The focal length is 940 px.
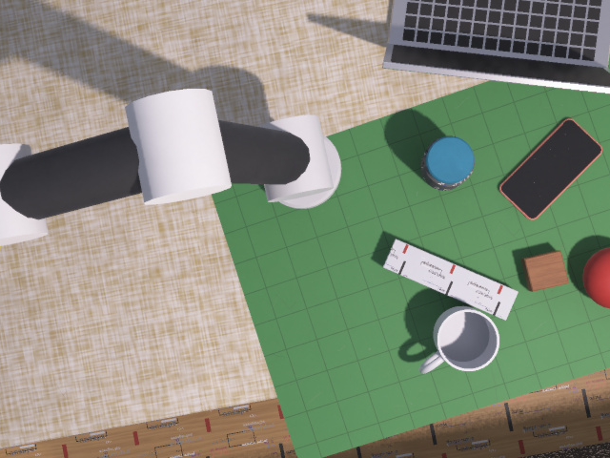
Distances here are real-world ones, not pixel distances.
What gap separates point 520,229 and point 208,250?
0.441m

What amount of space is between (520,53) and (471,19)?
83 millimetres

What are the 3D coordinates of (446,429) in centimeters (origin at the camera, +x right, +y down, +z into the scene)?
(32.5, 46.1, 218.1)

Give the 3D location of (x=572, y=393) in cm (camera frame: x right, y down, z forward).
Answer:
(60.7, 37.4, 216.3)

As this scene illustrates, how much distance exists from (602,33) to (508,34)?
127 millimetres

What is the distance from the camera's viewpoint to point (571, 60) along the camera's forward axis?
1310 millimetres

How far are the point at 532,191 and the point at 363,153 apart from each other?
239 millimetres

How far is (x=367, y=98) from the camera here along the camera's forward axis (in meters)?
1.341

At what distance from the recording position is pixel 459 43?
4.331 feet

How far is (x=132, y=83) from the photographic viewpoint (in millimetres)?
1366

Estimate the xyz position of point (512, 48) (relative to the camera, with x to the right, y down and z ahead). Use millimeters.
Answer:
(287, -250, 1316)

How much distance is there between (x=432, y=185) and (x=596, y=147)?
0.759ft

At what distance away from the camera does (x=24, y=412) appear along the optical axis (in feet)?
4.479

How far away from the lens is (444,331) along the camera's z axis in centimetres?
132.1

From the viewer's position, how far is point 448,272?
4.237ft

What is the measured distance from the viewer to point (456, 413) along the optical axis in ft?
4.333

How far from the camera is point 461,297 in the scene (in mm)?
1289
